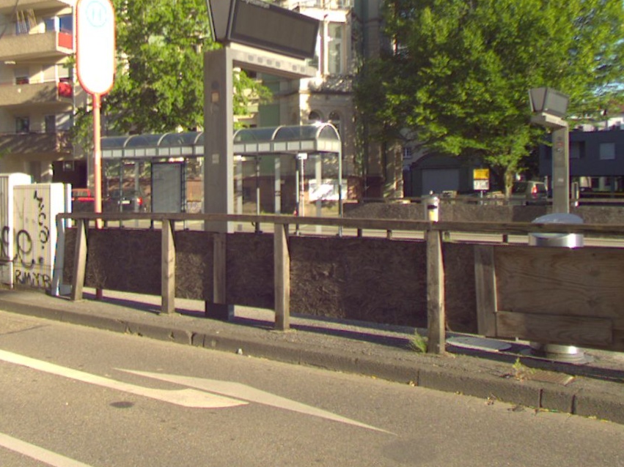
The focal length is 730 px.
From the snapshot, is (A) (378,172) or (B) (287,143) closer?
(B) (287,143)

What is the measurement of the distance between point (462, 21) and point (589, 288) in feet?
90.8

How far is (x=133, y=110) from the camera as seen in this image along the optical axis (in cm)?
3219

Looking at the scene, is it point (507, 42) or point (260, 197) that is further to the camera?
point (260, 197)

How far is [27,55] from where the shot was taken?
38490mm

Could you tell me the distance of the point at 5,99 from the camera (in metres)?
39.1

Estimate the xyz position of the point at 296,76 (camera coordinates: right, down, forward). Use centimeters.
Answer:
(-19, -178, 853)

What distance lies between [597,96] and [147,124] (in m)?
19.7

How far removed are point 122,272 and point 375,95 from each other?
88.2ft

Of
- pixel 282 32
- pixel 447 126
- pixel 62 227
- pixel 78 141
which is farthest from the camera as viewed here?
pixel 78 141

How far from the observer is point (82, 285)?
8.15 metres

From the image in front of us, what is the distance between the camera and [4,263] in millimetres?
8922

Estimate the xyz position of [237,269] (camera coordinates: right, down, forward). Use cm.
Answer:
(-72, 33, 697)

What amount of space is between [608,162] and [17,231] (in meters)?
67.7

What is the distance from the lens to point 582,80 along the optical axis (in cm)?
3043

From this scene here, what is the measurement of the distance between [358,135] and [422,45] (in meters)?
9.62

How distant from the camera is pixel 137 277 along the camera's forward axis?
769 cm

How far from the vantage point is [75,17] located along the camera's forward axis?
7.79 metres

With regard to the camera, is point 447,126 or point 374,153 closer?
point 447,126

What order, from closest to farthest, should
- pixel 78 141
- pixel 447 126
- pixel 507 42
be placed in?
1. pixel 507 42
2. pixel 447 126
3. pixel 78 141

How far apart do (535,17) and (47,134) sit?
86.8 feet

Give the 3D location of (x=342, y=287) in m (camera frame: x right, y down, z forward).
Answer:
(0.23, 0.44, 6.41)

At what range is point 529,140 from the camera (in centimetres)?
3570
